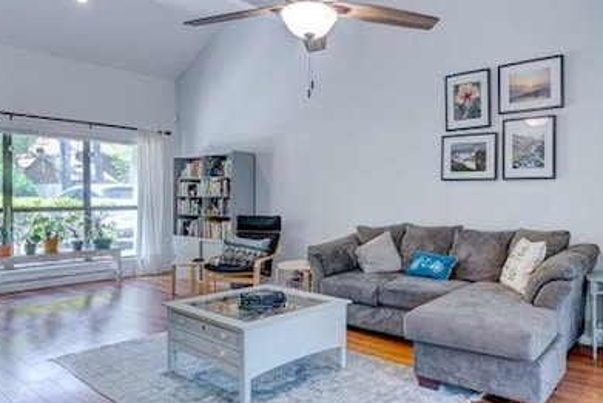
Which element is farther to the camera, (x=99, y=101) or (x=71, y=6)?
(x=99, y=101)

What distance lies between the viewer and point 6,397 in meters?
2.95

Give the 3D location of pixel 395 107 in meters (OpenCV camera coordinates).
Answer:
(0.99, -0.97, 4.80)

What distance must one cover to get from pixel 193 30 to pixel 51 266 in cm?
366

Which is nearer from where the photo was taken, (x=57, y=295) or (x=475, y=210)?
(x=475, y=210)

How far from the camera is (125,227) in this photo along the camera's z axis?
23.9 feet

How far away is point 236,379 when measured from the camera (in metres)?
2.83

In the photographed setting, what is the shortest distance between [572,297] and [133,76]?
254 inches

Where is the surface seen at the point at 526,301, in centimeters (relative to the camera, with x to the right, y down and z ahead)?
(147, 65, 292)

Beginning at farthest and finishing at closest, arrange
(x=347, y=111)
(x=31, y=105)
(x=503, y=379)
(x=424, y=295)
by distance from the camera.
(x=31, y=105)
(x=347, y=111)
(x=424, y=295)
(x=503, y=379)

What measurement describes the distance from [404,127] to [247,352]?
2.97 m

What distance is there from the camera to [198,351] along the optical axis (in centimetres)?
294

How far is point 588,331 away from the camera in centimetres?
352

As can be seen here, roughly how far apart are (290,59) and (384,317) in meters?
3.49

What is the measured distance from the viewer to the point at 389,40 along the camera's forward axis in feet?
15.8

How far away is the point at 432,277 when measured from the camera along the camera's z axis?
12.9 feet

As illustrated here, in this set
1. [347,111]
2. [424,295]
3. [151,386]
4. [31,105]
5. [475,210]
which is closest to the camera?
[151,386]

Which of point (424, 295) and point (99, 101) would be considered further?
point (99, 101)

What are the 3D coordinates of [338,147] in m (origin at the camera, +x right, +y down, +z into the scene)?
(0.44, -0.61, 5.33)

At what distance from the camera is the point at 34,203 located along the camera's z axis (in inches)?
255

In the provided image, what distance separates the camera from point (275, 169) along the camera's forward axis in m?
6.10

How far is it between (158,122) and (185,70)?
91 centimetres

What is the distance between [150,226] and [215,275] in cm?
265
